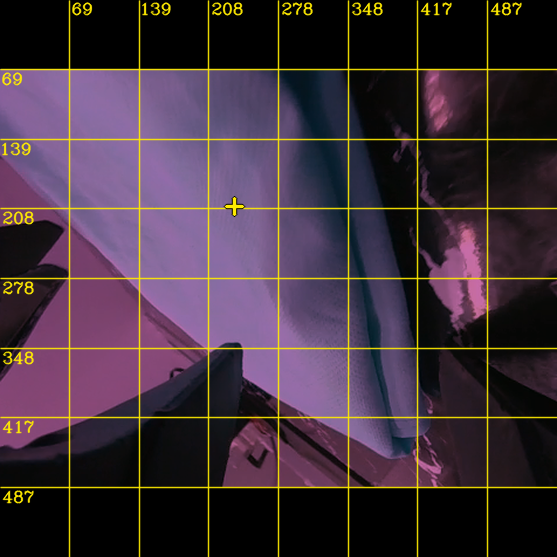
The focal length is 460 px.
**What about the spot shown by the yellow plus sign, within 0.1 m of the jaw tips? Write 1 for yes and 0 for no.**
1

